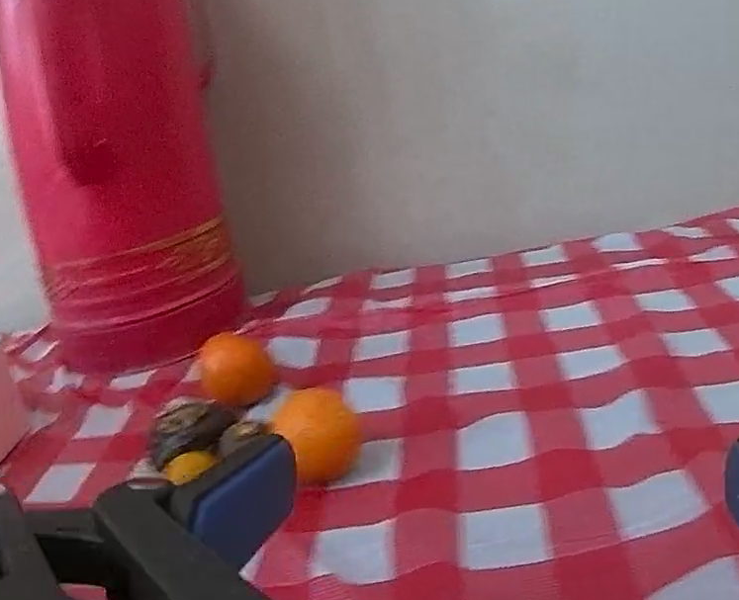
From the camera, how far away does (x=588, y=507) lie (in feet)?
0.82

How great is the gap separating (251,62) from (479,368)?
12.40 inches

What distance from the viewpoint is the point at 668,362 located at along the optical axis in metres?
0.34

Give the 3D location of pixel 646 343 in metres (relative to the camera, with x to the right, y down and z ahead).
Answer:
(0.142, 0.023, 0.360)

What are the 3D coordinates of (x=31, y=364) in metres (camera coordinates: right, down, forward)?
(-0.255, 0.049, 0.506)

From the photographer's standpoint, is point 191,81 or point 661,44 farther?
point 661,44

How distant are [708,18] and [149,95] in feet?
1.37

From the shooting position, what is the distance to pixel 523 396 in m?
0.34

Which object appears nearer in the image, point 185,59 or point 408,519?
point 408,519

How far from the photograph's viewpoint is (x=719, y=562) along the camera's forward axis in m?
0.19

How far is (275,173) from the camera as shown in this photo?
57.2cm

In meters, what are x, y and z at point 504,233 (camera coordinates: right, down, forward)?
(0.105, -0.052, 0.570)

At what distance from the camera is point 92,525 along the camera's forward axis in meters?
0.09

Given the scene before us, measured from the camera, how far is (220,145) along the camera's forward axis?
569mm

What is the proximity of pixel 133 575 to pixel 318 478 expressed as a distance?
0.22m

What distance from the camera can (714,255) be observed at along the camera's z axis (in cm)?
45.8

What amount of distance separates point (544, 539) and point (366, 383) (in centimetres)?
16.4

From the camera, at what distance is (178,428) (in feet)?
1.06

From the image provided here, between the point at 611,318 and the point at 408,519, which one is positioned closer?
the point at 408,519

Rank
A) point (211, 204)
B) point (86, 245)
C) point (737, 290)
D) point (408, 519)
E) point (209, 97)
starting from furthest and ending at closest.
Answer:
point (209, 97)
point (211, 204)
point (86, 245)
point (737, 290)
point (408, 519)

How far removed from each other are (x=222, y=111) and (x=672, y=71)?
0.35m

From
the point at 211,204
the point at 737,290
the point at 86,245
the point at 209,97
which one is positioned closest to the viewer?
the point at 737,290

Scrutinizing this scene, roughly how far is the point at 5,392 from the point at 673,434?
13.74 inches
